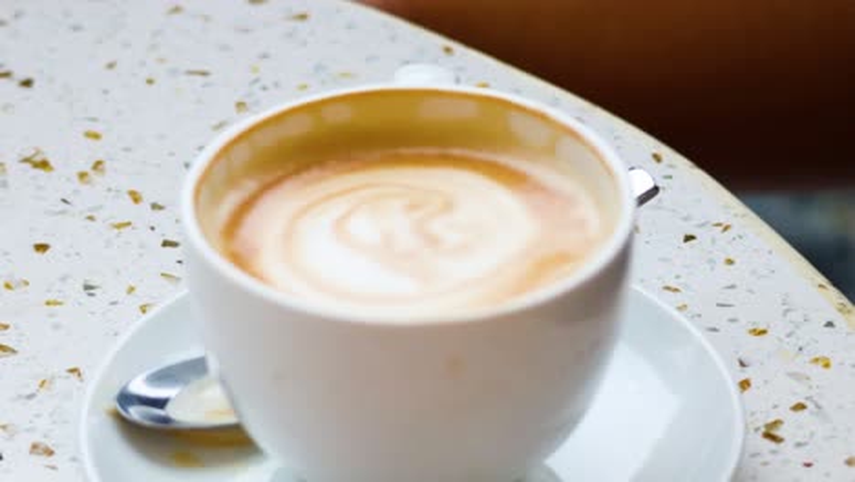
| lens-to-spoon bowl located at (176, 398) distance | 44.0cm |
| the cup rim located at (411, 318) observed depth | 36.4cm |
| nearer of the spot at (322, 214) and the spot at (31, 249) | the spot at (322, 214) |
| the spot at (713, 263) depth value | 50.7cm |
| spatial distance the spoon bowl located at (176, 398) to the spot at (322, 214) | 5.3cm |
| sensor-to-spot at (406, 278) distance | 40.3cm |
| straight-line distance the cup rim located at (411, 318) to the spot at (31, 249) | 18.4cm |
